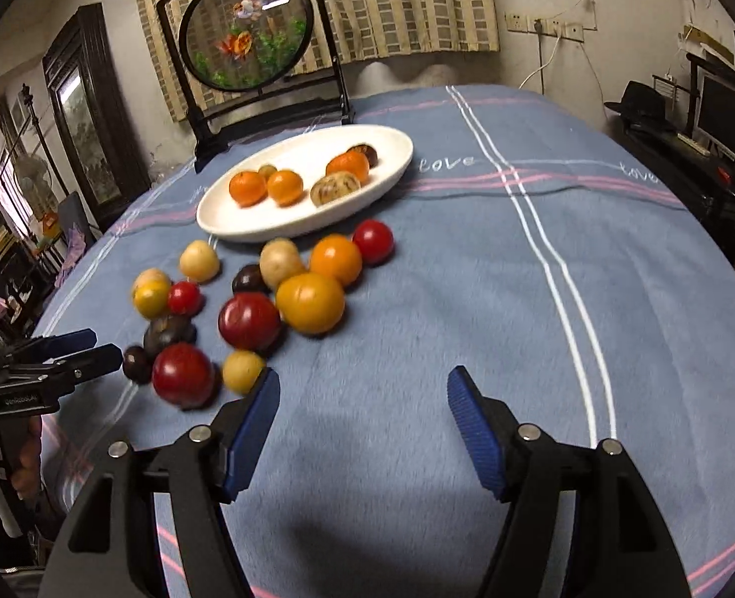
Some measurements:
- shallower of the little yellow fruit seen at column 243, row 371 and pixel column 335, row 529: pixel column 335, row 529
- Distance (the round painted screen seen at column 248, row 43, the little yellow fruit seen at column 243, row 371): 0.64 meters
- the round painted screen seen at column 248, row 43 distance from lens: 0.42 meters
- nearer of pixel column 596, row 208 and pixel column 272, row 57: pixel column 596, row 208
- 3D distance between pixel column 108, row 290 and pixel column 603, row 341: 0.51 meters
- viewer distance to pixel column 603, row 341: 0.14 meters
